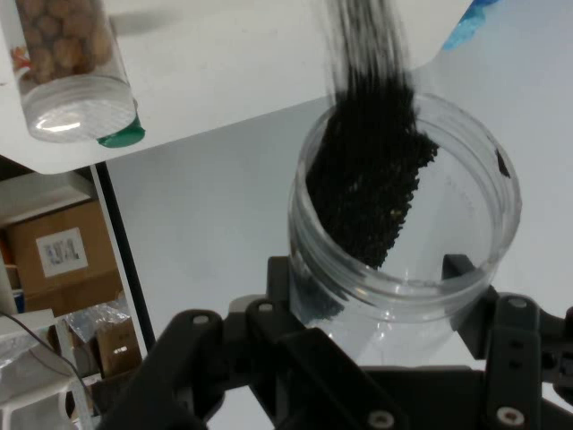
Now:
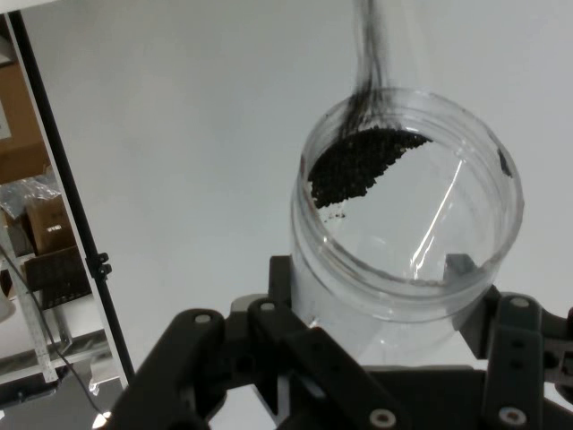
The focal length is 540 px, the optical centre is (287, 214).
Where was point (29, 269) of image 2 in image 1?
[95, 392]
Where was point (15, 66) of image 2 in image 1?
[95, 203]
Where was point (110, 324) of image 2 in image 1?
out of view
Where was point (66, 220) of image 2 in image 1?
[133, 340]
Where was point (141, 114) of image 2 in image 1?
[207, 241]
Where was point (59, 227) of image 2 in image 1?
[125, 348]
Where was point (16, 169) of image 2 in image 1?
[90, 296]
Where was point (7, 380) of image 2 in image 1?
out of view
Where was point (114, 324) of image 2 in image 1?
out of view
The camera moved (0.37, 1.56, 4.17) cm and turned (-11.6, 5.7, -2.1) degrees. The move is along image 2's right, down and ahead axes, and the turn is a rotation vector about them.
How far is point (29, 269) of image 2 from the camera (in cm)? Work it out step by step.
In image 1: (95, 392)
Lens distortion: small
Without the rotation = (95, 392) rotated by (11.6, -5.7, 2.1) degrees = (38, 274)
Shift in x = 38 - 29 = 9 px, too small to triangulate
Depth ≈ 164.2 cm
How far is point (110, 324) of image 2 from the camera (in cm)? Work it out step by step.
In image 1: out of view, so can't triangulate
Depth ≈ 89.7 cm
